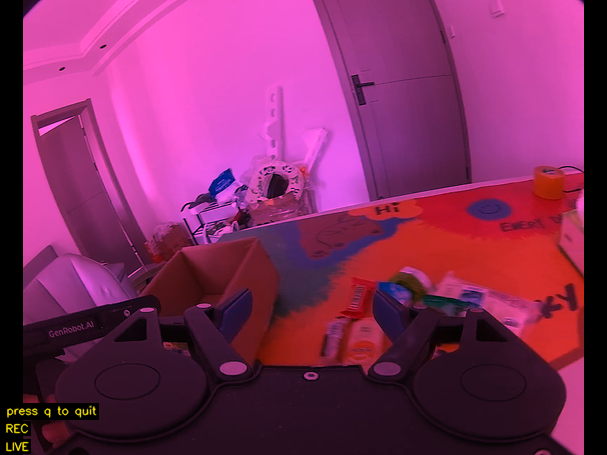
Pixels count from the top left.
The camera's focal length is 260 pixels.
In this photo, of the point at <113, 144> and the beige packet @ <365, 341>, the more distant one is the point at <113, 144>.
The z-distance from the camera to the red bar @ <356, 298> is 12.3 inches.
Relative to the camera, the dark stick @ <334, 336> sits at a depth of 10.6 inches.
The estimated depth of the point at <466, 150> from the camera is 65.4 inches.
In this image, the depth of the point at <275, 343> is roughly 12.0 inches.
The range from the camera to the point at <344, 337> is 10.6 inches.
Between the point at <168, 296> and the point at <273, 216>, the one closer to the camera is the point at <168, 296>.
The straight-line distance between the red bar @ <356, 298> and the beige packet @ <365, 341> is 2.9 inches.
